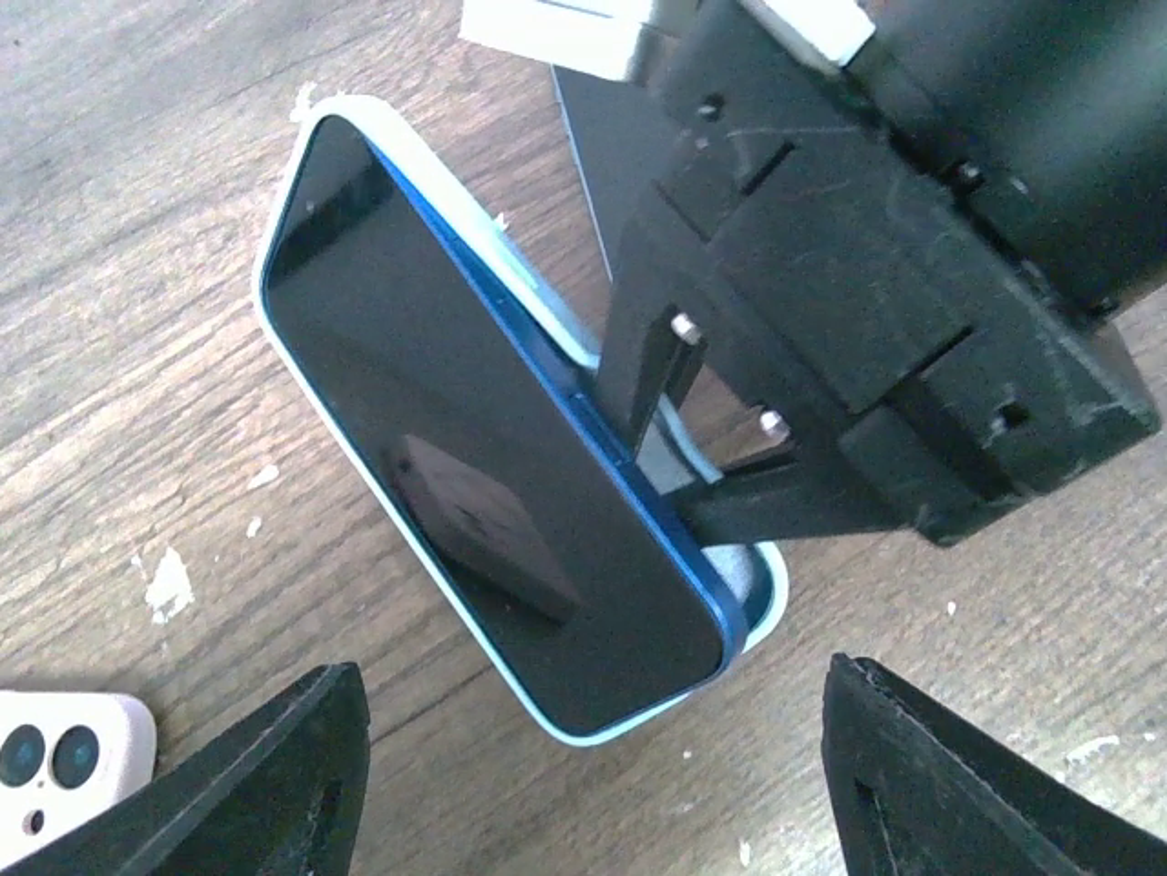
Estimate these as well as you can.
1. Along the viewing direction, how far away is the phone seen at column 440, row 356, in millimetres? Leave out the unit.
159
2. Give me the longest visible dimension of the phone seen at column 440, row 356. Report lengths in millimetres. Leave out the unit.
148
